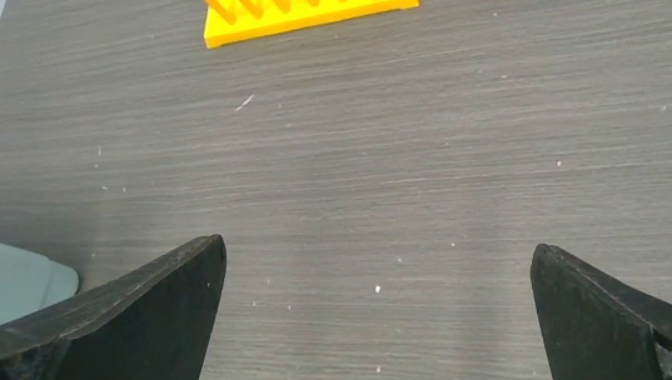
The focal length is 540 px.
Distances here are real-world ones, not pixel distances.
Point (617, 45) to point (452, 376), how far? A rough figure will do. Reply in plain English.
The segment joining point (617, 45) and point (452, 376) has a length of 29 cm.
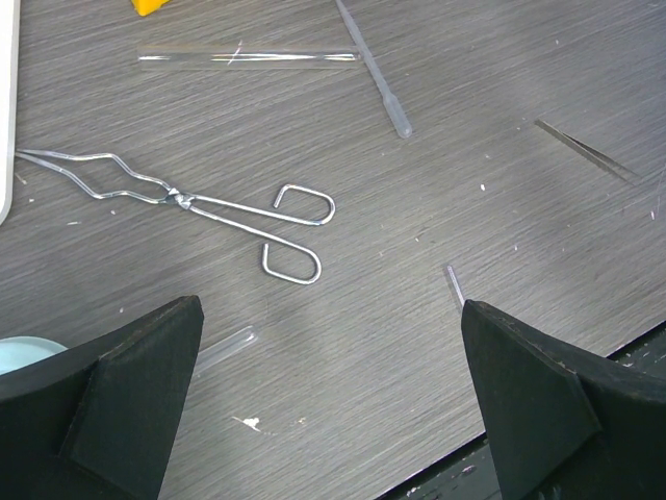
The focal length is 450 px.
Point (564, 266) to point (82, 184), how far? A rough figure will do. Reply in plain English.
The segment joining point (564, 266) and point (82, 184) has a length of 41 cm.
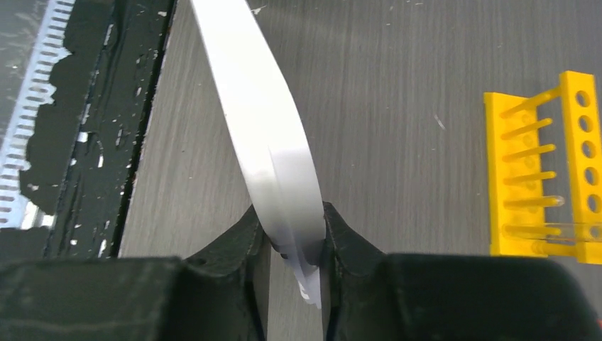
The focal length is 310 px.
Point (52, 244) to point (580, 114), how far? A rough figure will do. Reply in plain English.
The segment joining point (52, 244) and point (580, 114) has a length of 61 cm.
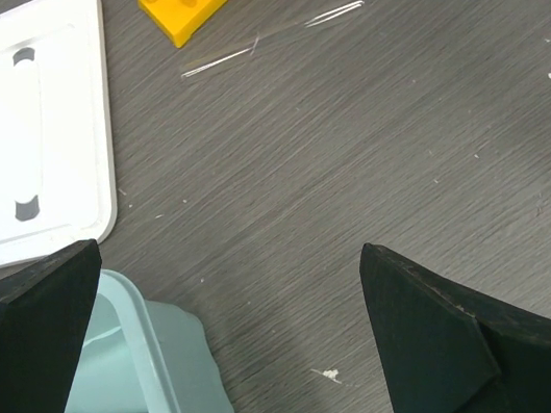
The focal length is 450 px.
Point (103, 36) to point (116, 102), how far? A rough figure will do. Reply in plain English.
The segment joining point (103, 36) and point (116, 102) has a length of 8 cm.
